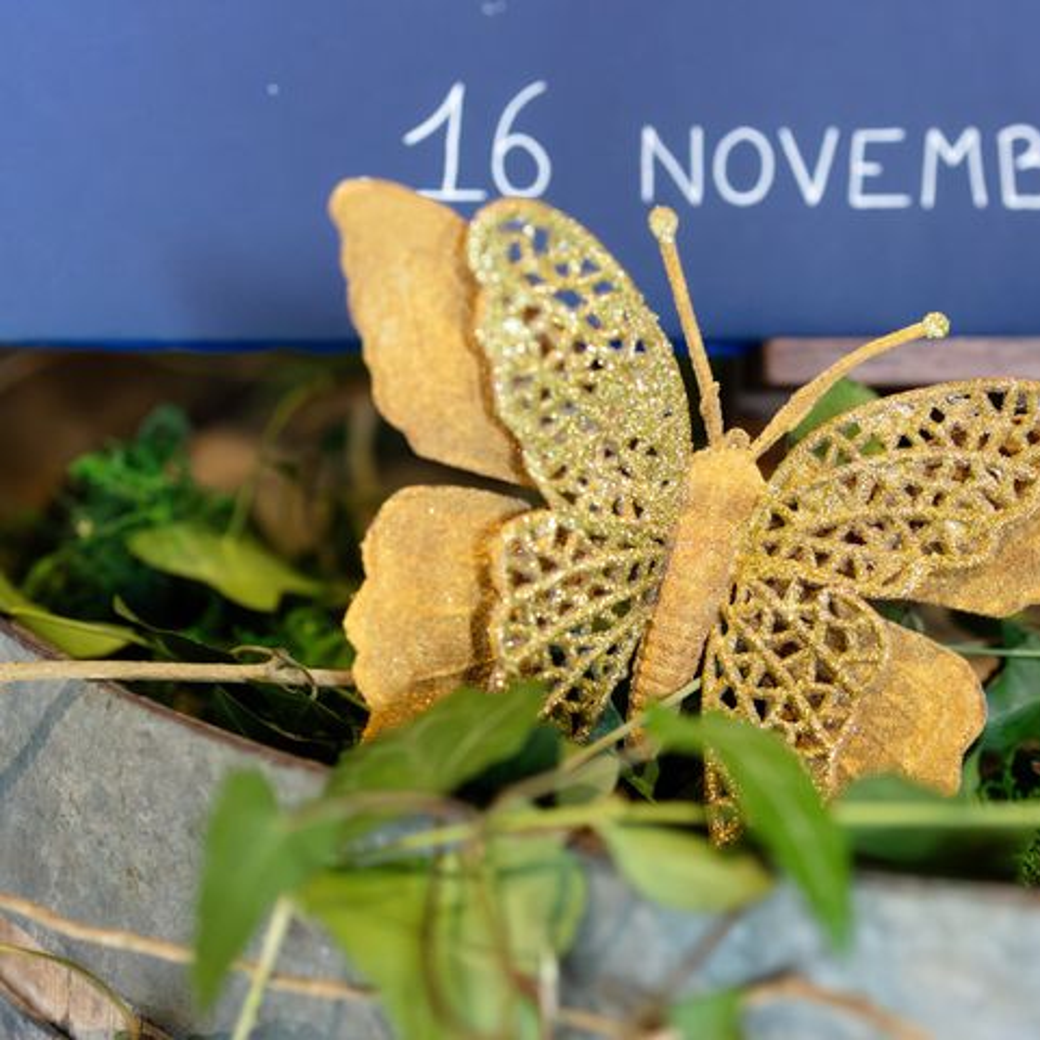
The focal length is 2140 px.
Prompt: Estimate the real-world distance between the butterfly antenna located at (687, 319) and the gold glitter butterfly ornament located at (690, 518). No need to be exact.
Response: Roughly 25 mm.

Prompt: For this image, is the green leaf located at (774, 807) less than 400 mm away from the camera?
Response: Yes.

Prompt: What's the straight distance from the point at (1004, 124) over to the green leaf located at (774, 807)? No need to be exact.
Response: Roughly 162 mm.

